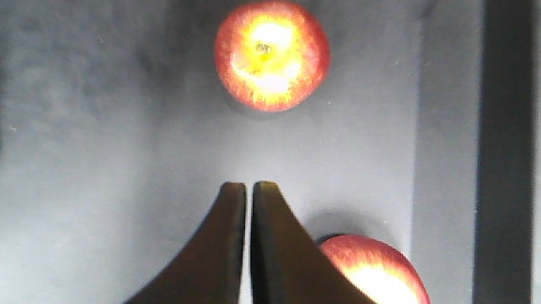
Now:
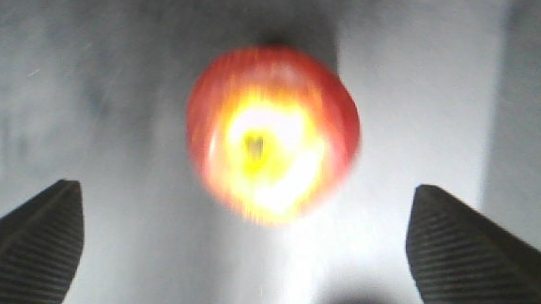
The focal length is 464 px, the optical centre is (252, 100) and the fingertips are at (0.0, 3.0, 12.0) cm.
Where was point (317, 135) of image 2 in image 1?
[303, 43]
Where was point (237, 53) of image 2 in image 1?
[250, 2]
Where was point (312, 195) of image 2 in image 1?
[300, 83]
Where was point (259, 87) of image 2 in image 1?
[266, 14]
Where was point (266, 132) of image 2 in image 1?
[270, 43]
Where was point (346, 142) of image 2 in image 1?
[321, 54]
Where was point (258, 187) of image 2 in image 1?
[265, 76]
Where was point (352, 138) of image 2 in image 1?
[325, 52]
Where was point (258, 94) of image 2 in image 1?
[265, 17]
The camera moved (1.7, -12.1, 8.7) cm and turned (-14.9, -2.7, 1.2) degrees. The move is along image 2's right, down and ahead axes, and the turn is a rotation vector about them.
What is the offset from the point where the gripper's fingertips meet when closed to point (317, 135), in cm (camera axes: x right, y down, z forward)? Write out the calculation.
In image 1: (303, 43)
Lens distortion: small
Corrected for the turn = (303, 43) rotated by (14.9, 2.7, -1.2) degrees = (327, -89)
Disparity in y = -89 − 135 = -224 px
Pixels from centre = -89 − 100 = -189 px
Depth = (focal length × move down − pixels from centre × move ahead) / disparity = (464 × (-12.1) − (-189) × 8.7) / (-224) = (-5614.4 − (-1644.3)) / (-224) = -3970.1 / (-224) = 17.7 cm
Right of the camera = (x − centre x) × depth / focal length = (317 − 252) × 17.7 / 464 = 2.5 cm
Down from the camera = (y − centre y) × depth / focal length = (135 − 100) × 17.7 / 464 = 1.3 cm
Offset = (right, down, depth) − fingertips = (2.5, 1.3, 17.7) − (0.0, 3.0, 12.0) = (2.5, -1.7, 5.7) cm
Would closing now pinch that exact spot? no
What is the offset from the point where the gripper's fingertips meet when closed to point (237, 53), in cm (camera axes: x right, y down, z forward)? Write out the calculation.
In image 1: (250, 2)
Lens distortion: small
Corrected for the turn = (250, 2) rotated by (14.9, 2.7, -1.2) degrees = (269, -135)
Disparity in y = -135 − 53 = -188 px
Pixels from centre = -135 − 100 = -235 px
Depth = (focal length × move down − pixels from centre × move ahead) / disparity = (464 × (-12.1) − (-235) × 8.7) / (-188) = (-5614.4 − (-2044.5)) / (-188) = -3569.9 / (-188) = 19.0 cm
Right of the camera = (x − centre x) × depth / focal length = (237 − 252) × 19.0 / 464 = -0.6 cm
Down from the camera = (y − centre y) × depth / focal length = (53 − 100) × 19.0 / 464 = -1.9 cm
Offset = (right, down, depth) − fingertips = (-0.6, -1.9, 19.0) − (0.0, 3.0, 12.0) = (-0.6, -4.9, 7.0) cm
Would closing now pinch that exact spot? no
